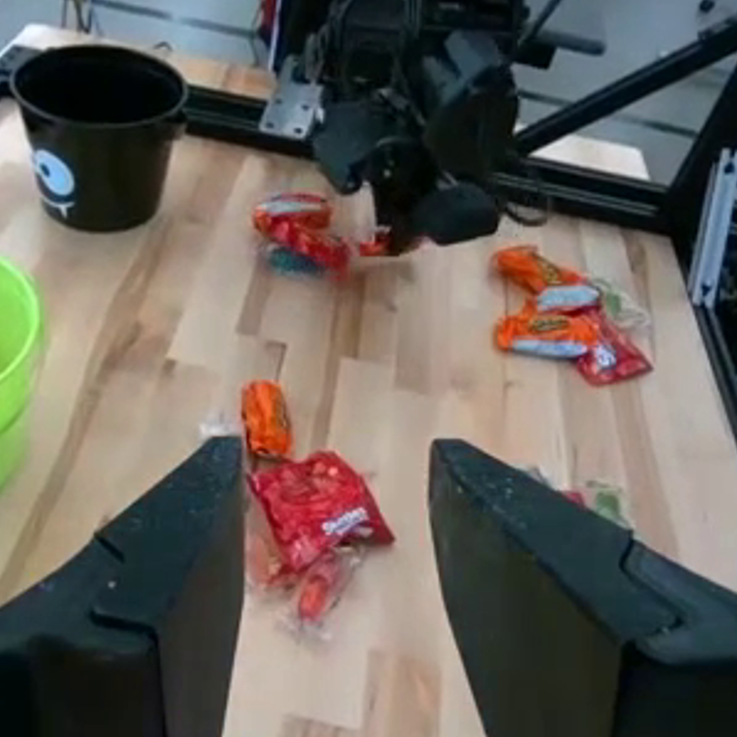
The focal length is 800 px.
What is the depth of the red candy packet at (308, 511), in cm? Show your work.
True size ≈ 6.7 cm
Edge pixels: (270, 524), (368, 491)
Apparent size = √((368 - 270)² + (524 - 491)²) = 103 px
Depth = focal length · true size / apparent size = 800 · 6.7 / 103 = 52.0 cm
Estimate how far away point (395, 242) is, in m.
0.70
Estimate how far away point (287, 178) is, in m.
0.81
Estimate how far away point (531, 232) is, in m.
0.80
